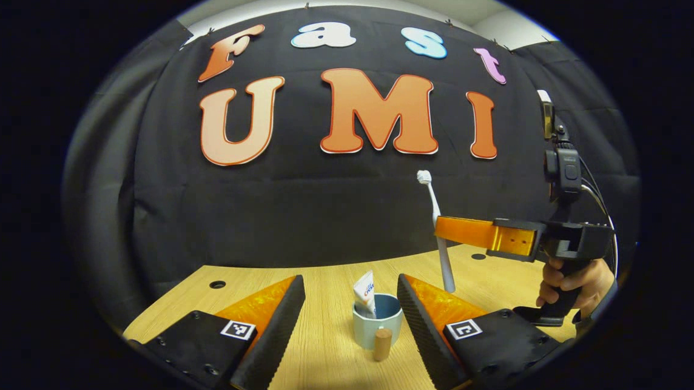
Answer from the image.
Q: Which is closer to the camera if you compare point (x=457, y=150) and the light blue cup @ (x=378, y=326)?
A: The nearer to the camera, of point (x=457, y=150) and the light blue cup @ (x=378, y=326), is the light blue cup @ (x=378, y=326).
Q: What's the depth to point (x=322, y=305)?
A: Along the camera's viewing axis, point (x=322, y=305) is 36.1 cm out.
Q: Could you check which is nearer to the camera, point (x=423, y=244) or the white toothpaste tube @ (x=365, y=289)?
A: Looking at point (x=423, y=244) and the white toothpaste tube @ (x=365, y=289), what sits nearer the lens is the white toothpaste tube @ (x=365, y=289).
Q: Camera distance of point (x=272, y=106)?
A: Measured from the camera, point (x=272, y=106) is 52.1 cm away.
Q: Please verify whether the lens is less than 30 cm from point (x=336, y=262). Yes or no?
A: no
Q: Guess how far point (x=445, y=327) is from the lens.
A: In this image, the depth of point (x=445, y=327) is roughly 6.0 cm.
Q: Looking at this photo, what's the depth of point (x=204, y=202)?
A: Along the camera's viewing axis, point (x=204, y=202) is 52.7 cm out.
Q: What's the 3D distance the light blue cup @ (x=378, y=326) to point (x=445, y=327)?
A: From the light blue cup @ (x=378, y=326) to point (x=445, y=327) it is 20.4 cm.
